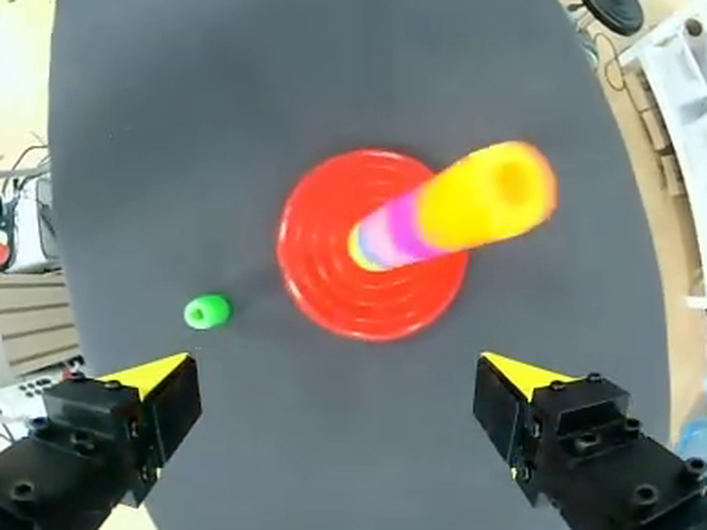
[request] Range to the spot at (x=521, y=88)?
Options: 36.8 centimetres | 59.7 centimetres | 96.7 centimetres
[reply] 36.8 centimetres
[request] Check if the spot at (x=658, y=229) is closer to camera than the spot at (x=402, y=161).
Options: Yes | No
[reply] No
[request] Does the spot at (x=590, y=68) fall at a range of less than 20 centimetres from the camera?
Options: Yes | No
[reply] No
